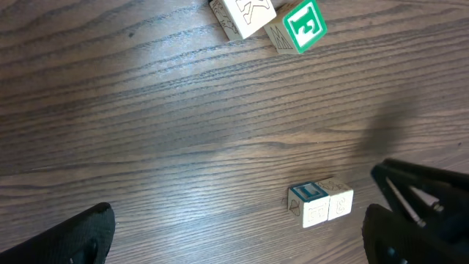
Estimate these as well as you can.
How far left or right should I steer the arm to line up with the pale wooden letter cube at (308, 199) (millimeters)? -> It comes to 72 mm to the right.
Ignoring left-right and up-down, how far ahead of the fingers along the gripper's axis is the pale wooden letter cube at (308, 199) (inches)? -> 4.3 in from the fingertips.
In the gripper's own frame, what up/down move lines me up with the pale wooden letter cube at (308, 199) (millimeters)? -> Go 88 mm down.
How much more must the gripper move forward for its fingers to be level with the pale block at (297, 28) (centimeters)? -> That'd be 11.3 cm.
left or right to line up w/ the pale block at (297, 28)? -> Right, no doubt.
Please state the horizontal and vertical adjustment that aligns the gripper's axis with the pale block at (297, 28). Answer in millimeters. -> The gripper should go 45 mm to the right and 64 mm up.
